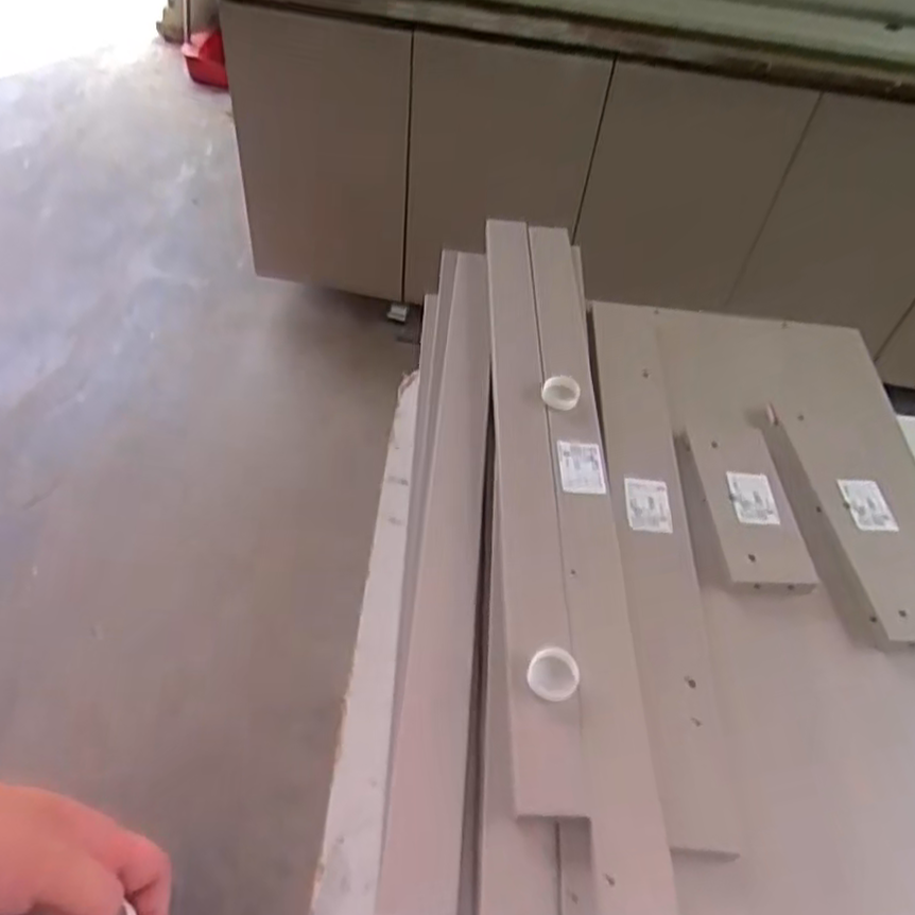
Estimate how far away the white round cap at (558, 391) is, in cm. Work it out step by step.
Edges: (541, 393), (581, 393)
True span ≈ 4.0 cm
Span in the image = 581 - 541 = 40 px
Focal length ≈ 760 px
Distance from the camera = focal length · true span / span in the image = 760 · 4.0 / 40 = 76.0 cm
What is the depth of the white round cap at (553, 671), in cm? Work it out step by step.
Edges: (553, 646), (553, 702)
True span ≈ 4.2 cm
Span in the image = 702 - 646 = 56 px
Distance from the camera = focal length · true span / span in the image = 760 · 4.2 / 56 = 57.0 cm
